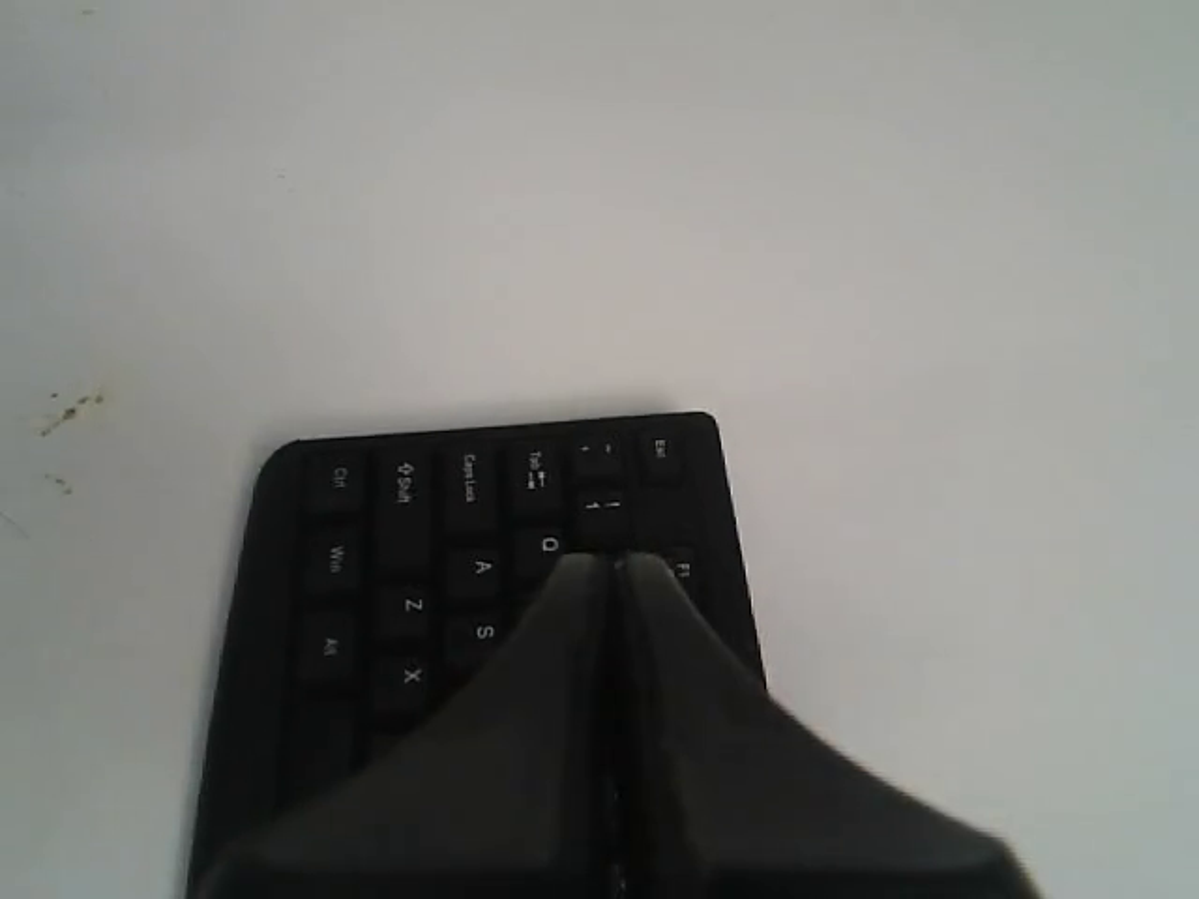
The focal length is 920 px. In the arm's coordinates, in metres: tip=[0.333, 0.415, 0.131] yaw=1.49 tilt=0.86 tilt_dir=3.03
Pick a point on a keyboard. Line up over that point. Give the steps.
Keyboard: at (433, 564)
Where the gripper would land: (572, 798)
Gap right in the image ≈ -0.040 m
Gap up in the image ≈ 0.058 m
Image right, in the arm's axes = (cos(yaw), sin(yaw)) = (cos(1.49), sin(1.49)) = (0.081, 0.997)
Image up, in the arm's axes = (-sin(yaw), cos(yaw)) = (-0.997, 0.081)
Move = gap right * image right + gap up * image up = -0.040 * (0.081, 0.997) + 0.058 * (-0.997, 0.081) = (-0.061, -0.035) m
Target = tip + move = (0.333, 0.415) + (-0.061, -0.035) = (0.272, 0.380) m
Length of the move = sqrt((-0.061)^2 + (-0.035)^2) = 0.070 m
Lined up to begin with (within 0.02 m)? 0.070 >= 0.02, so no
